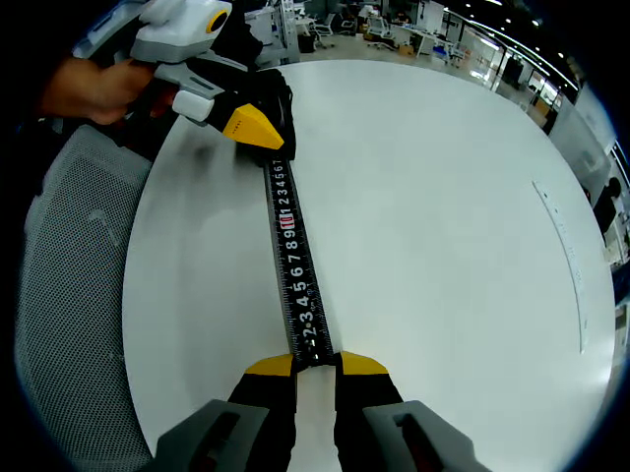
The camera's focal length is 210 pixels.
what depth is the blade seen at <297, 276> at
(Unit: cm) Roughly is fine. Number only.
12
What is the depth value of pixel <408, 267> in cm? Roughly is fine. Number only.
14
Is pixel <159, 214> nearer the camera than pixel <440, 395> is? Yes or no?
no
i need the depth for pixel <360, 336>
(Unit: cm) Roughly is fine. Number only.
13
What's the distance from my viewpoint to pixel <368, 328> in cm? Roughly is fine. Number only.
13
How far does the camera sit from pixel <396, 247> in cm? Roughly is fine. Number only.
15
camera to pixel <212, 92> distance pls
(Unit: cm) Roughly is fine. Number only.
12
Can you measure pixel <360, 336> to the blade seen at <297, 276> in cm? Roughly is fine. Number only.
6
